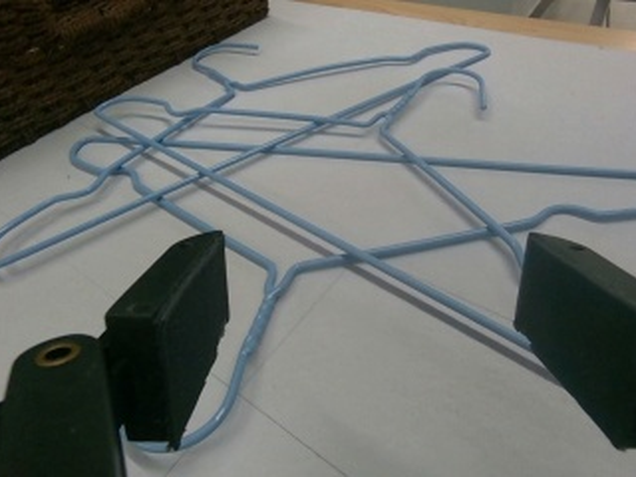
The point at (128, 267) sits 23.9 centimetres from the camera.
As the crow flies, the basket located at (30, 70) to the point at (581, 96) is 40.7 centimetres.
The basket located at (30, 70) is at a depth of 32.7 centimetres.
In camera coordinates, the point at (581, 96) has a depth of 30.6 centimetres.
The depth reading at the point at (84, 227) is 26.2 centimetres.
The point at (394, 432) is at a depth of 16.1 centimetres.
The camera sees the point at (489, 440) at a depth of 15.5 centimetres.
